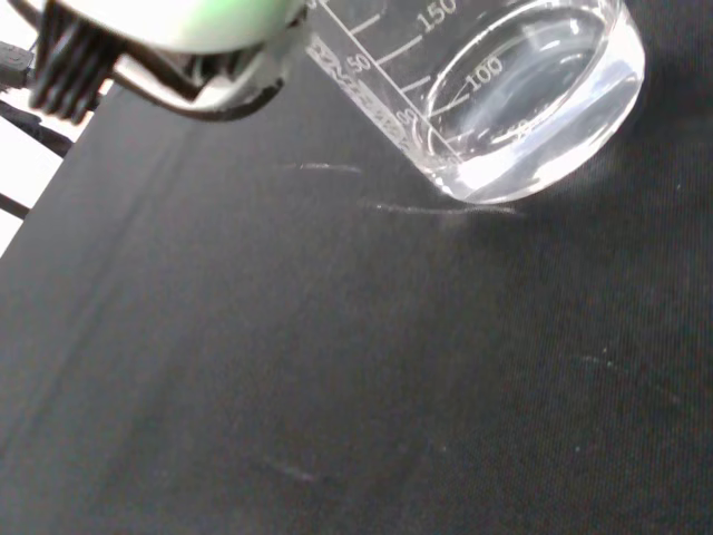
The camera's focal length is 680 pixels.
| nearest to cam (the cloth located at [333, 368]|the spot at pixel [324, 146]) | the cloth located at [333, 368] |
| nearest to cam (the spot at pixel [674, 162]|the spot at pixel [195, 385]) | the spot at pixel [674, 162] |
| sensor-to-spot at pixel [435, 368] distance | 16 centimeters |
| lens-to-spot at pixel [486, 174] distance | 17 centimeters |
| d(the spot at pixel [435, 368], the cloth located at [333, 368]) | 4 centimeters |
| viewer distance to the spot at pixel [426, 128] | 17 centimeters |
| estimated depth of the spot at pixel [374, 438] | 16 centimeters |
